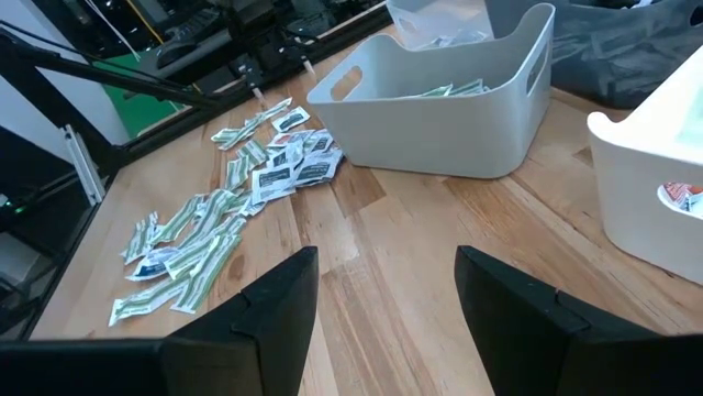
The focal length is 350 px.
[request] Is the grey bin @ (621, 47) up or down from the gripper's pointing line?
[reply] up
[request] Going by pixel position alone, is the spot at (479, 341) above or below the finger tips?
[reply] below
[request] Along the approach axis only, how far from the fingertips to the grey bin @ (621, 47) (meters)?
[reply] 0.247 meters
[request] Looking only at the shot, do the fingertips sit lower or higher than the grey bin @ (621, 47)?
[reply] lower
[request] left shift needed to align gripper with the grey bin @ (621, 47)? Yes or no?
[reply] no
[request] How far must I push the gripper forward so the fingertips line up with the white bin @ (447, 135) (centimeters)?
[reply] 15.7 centimeters
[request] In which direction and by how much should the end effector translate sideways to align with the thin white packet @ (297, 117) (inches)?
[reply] left by 4.0 inches
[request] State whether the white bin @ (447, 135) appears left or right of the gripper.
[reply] right
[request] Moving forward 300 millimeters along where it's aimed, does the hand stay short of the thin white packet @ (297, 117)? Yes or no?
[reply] yes
